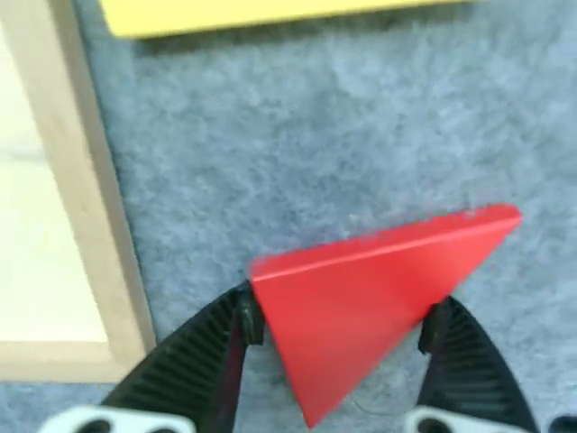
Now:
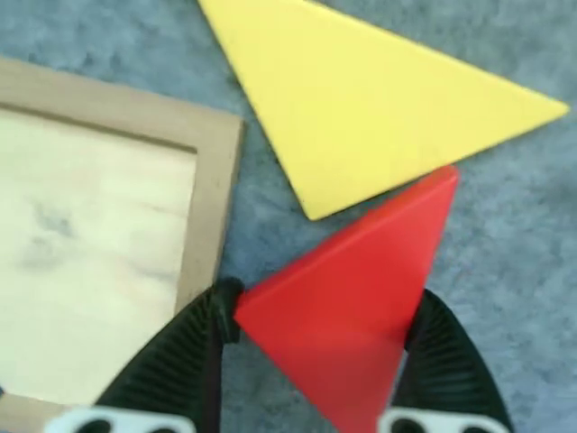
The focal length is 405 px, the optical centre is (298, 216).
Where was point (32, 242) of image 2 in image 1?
out of view
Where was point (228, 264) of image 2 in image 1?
[117, 123]
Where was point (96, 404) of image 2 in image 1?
on the gripper
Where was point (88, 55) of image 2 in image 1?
out of view
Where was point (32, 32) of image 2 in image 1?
out of view
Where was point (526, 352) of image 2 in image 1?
[551, 151]
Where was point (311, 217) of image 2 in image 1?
moved
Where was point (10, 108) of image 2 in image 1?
out of view
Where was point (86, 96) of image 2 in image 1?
out of view
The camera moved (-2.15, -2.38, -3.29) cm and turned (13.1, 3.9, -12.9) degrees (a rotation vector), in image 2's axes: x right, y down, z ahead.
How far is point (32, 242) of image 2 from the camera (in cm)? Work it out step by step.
Match in image 1: out of view, so can't triangulate
Estimated depth ≈ 12.0 cm
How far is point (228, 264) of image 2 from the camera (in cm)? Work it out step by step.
Match in image 1: (117, 123)
Lens distortion: small
Without the rotation = (117, 123) rotated by (-13.1, -3.9, 12.9) degrees = (106, 174)
Disparity in x = 106 - 228 = -122 px
Pixels from centre = 106 - 298 = -192 px
Depth = (focal length * move right - pixels from centre * move ahead) / disparity = (405 * (-2.15) - (-192) * (-3.29)) / (-122) = (-870.75 - 631.68) / (-122) = -1502.43 / (-122) = 12.3 cm
